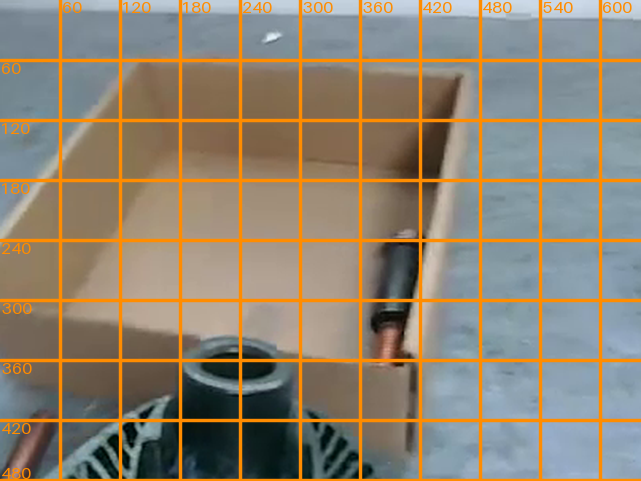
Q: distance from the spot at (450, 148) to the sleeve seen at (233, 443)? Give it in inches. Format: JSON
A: {"value_in": 7.0}
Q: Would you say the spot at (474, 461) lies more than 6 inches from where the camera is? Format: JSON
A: {"value": true}
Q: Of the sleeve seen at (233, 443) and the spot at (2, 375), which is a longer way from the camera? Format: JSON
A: {"value": "spot at (2, 375)"}
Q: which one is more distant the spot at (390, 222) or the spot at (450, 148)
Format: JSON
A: {"value": "spot at (390, 222)"}
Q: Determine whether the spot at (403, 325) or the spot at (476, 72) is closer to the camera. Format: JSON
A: {"value": "spot at (403, 325)"}
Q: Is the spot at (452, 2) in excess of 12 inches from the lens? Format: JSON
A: {"value": true}
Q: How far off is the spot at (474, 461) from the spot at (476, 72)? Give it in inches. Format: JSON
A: {"value_in": 9.3}
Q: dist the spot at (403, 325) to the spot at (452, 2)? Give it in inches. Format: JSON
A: {"value_in": 10.2}
